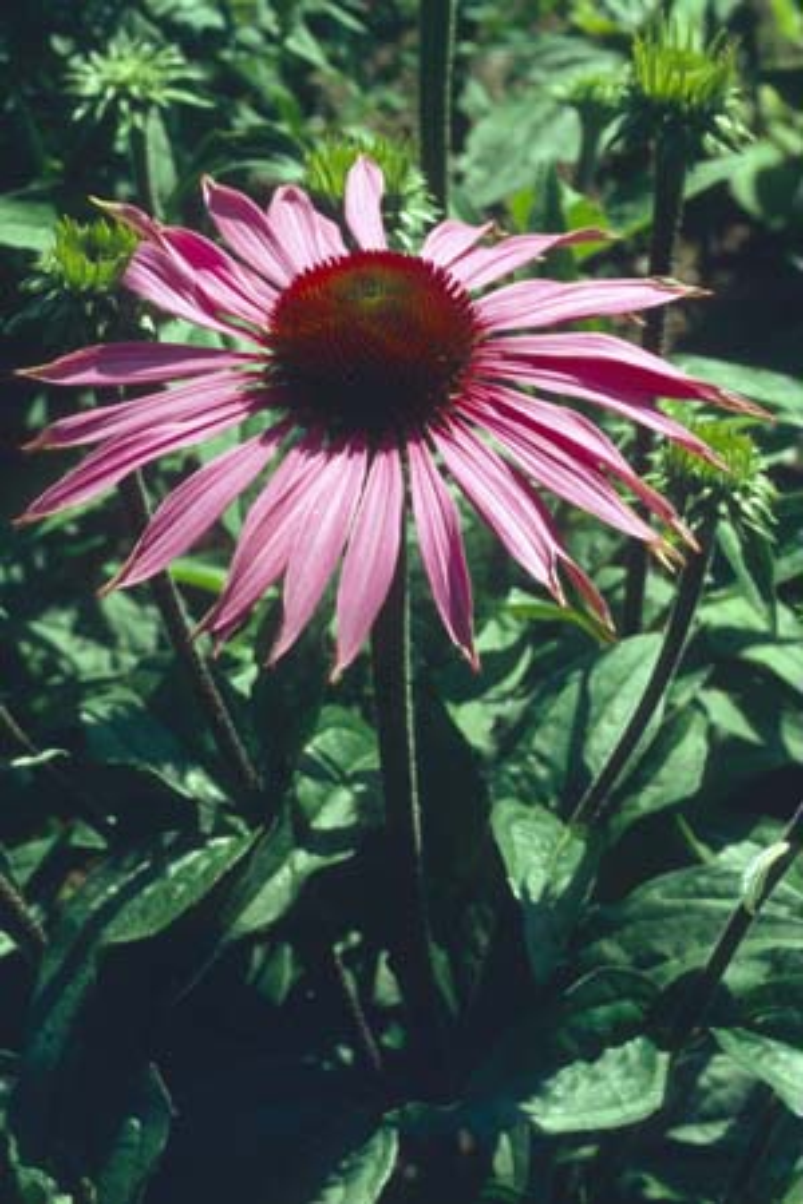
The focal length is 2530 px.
- what depth is the flower disc florets @ (373,343) at
Answer in metres.
- It's roughly 0.386 m from the lens.
- what depth is the green stem @ (405,828) at
Answer in metres.
- Roughly 0.410 m.
- From the camera, how far is the flower head @ (370,408)? Answer in metres.
- Roughly 0.385 m.
- Find the distance between the flower head @ (370,408) and the drooping petal @ (611,367). Answer in metres.
- Somewhere around 0.038 m.
